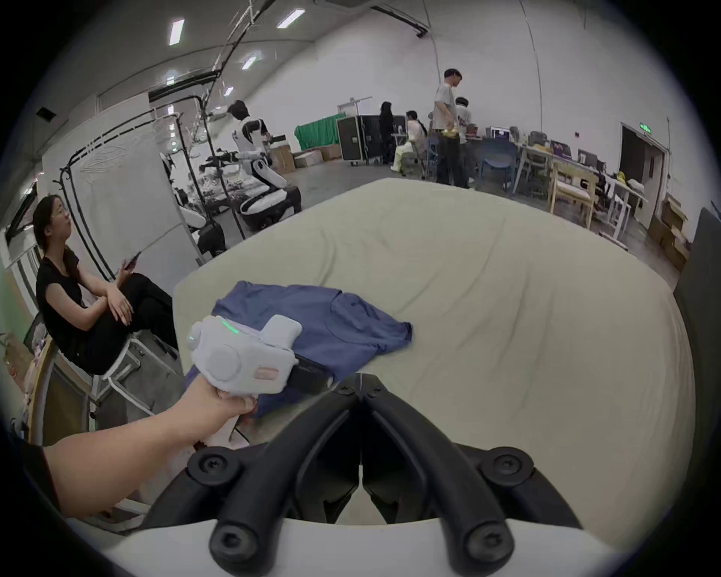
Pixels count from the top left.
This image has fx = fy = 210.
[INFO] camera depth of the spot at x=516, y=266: 19 inches
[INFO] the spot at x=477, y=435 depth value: 9 inches
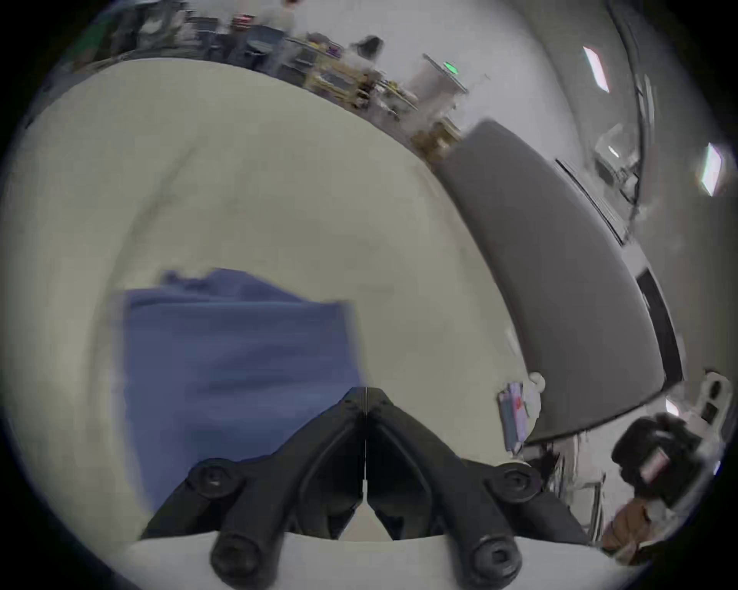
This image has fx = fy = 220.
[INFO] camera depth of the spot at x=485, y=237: 34 inches
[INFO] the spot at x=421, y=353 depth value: 13 inches
